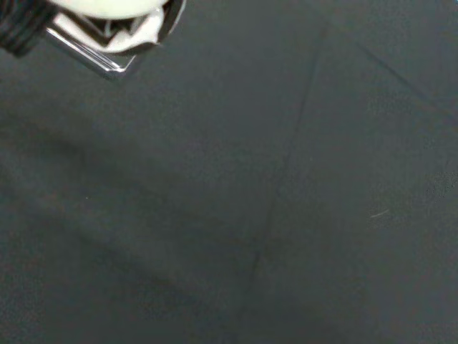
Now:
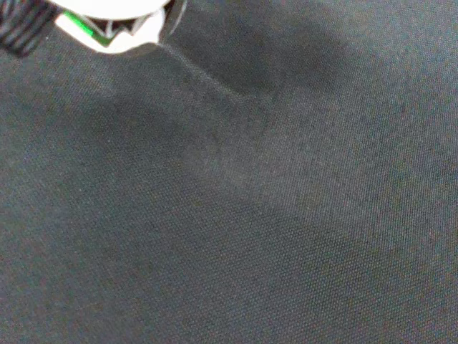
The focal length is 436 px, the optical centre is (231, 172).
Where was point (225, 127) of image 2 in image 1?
[156, 242]
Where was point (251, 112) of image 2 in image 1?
[167, 237]
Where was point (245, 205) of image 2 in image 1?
[159, 276]
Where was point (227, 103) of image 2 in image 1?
[158, 232]
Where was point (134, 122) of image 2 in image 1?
[120, 237]
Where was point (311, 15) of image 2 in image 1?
[199, 194]
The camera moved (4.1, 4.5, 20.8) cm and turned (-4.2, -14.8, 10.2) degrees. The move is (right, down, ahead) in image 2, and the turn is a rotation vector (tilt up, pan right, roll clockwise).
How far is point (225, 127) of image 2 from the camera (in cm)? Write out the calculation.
Match in image 1: (156, 242)
Lens distortion: small
Without the rotation = (156, 242) rotated by (4.2, 14.8, -10.2) degrees = (280, 211)
Parallax in y = 211 - 127 = 84 px
Pixels from centre = 211 - 172 = 39 px
Depth = (focal length × move down - pixels from centre × move ahead) / parallax = (436 × 4.5 - 39 × 20.8) / 84 = (1962 - 811.2) / 84 = 1150.8 / 84 = 13.7 cm
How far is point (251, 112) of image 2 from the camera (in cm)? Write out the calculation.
Match in image 1: (167, 237)
Lens distortion: small
Without the rotation = (167, 237) rotated by (4.2, 14.8, -10.2) degrees = (289, 205)
Parallax in y = 205 - 112 = 93 px
Pixels from centre = 205 - 172 = 33 px
Depth = (focal length × move down - pixels from centre × move ahead) / parallax = (436 × 4.5 - 33 × 20.8) / 93 = (1962 - 686.4) / 93 = 1275.6 / 93 = 13.7 cm
